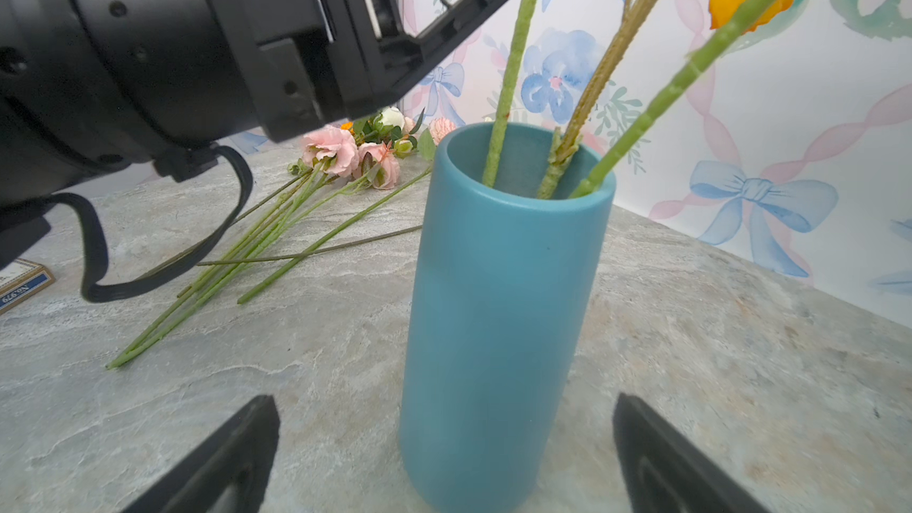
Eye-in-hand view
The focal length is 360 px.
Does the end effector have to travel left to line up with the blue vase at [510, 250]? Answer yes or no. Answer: No.
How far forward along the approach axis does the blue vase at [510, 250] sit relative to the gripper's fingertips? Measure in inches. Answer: The forward offset of the blue vase at [510, 250] from the gripper's fingertips along the gripper's pointing direction is 1.7 in.
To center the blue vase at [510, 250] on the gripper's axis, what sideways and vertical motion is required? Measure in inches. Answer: In the tool frame, pointing the fingers straight at the blue vase at [510, 250] calls for a shift of 0.9 in to the right and 0.8 in up.
